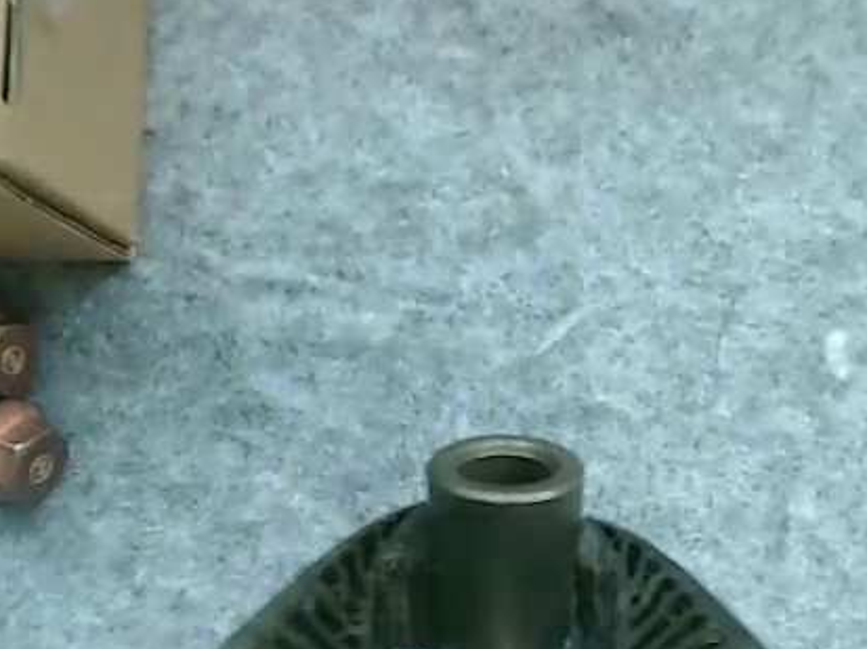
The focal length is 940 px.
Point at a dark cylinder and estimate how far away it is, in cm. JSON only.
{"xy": [506, 494], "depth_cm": 10.0}
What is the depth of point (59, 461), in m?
0.18
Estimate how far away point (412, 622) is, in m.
0.11
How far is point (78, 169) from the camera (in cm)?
15.9
